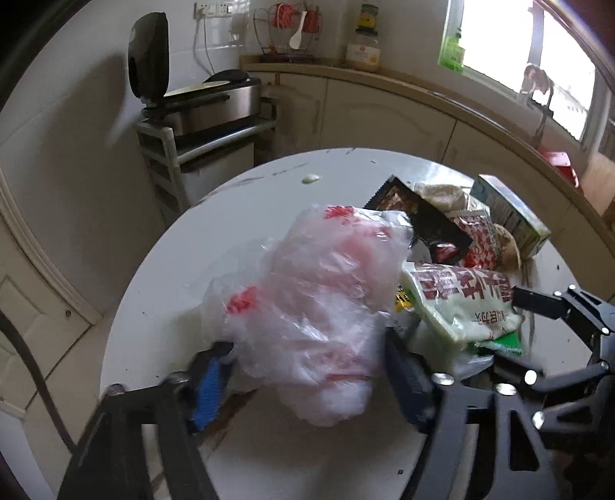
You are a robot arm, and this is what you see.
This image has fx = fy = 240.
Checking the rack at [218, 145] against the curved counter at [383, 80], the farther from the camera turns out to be the rack.
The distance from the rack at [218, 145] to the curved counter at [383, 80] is 23 inches.
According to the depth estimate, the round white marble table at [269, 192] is 11 inches from the camera.
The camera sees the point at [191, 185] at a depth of 30 inches.
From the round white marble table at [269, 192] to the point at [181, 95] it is 24 inches.
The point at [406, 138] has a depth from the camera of 27 inches.
